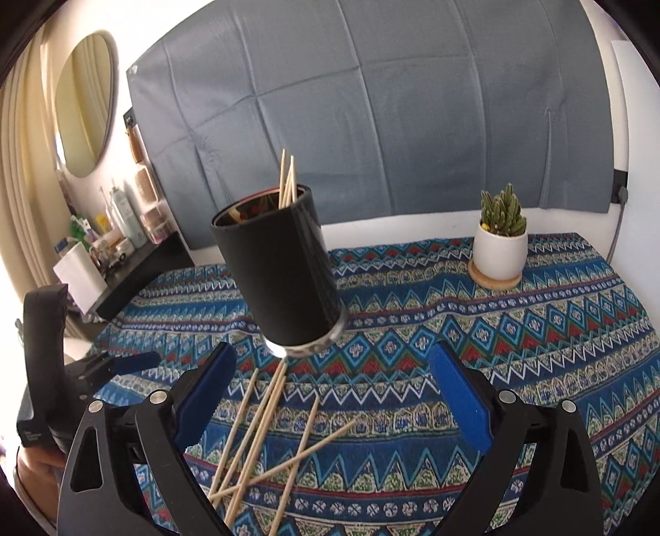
(1) Work out how far the small potted cactus at <500, 243> is from the camera's viewpoint. (Unit: millimeters) Roughly is fine. Digits only.
Solution: 249
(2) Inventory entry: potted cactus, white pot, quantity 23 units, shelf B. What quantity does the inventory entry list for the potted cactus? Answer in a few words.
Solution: 23 units
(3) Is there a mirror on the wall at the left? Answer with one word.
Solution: Yes
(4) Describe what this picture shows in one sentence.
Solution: A tilted black cup holding a few thin sticks is above a table with a blue patterned cloth, where more sticks lie loose near a small potted cactus, with gripper jaws in the foreground.
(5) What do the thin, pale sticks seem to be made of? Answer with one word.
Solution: Wood
